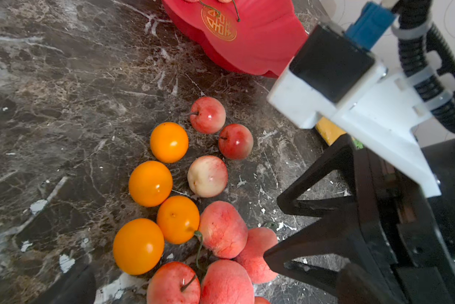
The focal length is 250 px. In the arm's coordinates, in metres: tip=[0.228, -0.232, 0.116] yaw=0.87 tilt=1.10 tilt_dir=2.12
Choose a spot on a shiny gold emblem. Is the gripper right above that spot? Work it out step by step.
Shiny gold emblem: at (217, 22)
Going straight down, the gripper lands at: (134, 286)
Gap right in the picture ≈ 0.065 m
Gap up in the picture ≈ 0.306 m
Picture right, in the arm's axes = (cos(yaw), sin(yaw)) = (cos(0.87), sin(0.87)) = (0.645, 0.764)
Picture up, in the arm's axes = (-sin(yaw), cos(yaw)) = (-0.764, 0.645)
Move = gap right * picture right + gap up * picture up = 0.065 * (0.645, 0.764) + 0.306 * (-0.764, 0.645) = (-0.192, 0.247) m
New position = tip + move = (0.228, -0.232) + (-0.192, 0.247) = (0.036, 0.015) m
Distance to move = sqrt((-0.192)^2 + 0.247^2) = 0.313 m
Lined up (within 0.02 m)? 0.313 >= 0.02, so no
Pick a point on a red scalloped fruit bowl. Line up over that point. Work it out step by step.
Red scalloped fruit bowl: at (253, 45)
Going straight down, the gripper lands at: (134, 286)
Gap right in the picture ≈ 0.130 m
Gap up in the picture ≈ 0.298 m
Picture right, in the arm's axes = (cos(yaw), sin(yaw)) = (cos(0.87), sin(0.87)) = (0.645, 0.764)
Picture up, in the arm's axes = (-sin(yaw), cos(yaw)) = (-0.764, 0.645)
Move = gap right * picture right + gap up * picture up = 0.130 * (0.645, 0.764) + 0.298 * (-0.764, 0.645) = (-0.144, 0.292) m
New position = tip + move = (0.228, -0.232) + (-0.144, 0.292) = (0.084, 0.060) m
Distance to move = sqrt((-0.144)^2 + 0.292^2) = 0.326 m
Lined up already (within 0.02 m)? 0.326 >= 0.02, so no
